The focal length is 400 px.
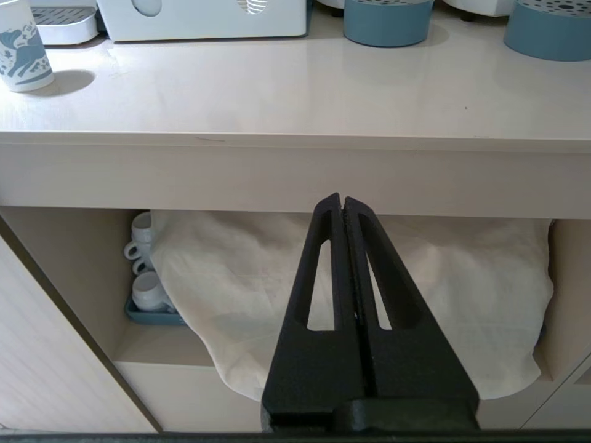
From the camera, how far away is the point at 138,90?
46.2cm

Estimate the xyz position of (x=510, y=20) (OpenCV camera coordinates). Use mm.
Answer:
(278, -259, 506)

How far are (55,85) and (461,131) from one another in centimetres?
46.1

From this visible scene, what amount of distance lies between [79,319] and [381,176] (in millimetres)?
552

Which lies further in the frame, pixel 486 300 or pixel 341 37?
pixel 486 300

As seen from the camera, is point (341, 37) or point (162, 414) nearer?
point (341, 37)

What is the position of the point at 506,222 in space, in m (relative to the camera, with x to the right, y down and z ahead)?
(0.358, 0.001, 0.667)

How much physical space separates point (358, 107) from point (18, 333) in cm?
66.1

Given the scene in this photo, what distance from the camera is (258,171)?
41.2 centimetres

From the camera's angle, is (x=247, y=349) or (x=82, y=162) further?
(x=247, y=349)

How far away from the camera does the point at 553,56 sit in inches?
18.81

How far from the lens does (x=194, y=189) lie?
440mm

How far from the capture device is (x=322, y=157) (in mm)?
392

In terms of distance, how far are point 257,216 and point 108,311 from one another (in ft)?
1.06

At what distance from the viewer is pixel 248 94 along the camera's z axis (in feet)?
1.45

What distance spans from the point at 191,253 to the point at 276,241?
15.4 centimetres

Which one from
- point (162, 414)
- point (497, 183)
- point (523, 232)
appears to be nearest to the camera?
point (497, 183)

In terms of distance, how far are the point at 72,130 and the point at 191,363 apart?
0.49 m

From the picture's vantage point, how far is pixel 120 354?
2.495ft

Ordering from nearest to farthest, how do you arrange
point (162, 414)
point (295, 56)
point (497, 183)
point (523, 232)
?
point (497, 183) < point (295, 56) < point (523, 232) < point (162, 414)

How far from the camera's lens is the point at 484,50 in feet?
1.68

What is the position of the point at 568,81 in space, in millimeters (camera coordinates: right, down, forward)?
(306, -157, 437)

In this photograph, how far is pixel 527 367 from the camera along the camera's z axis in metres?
0.68
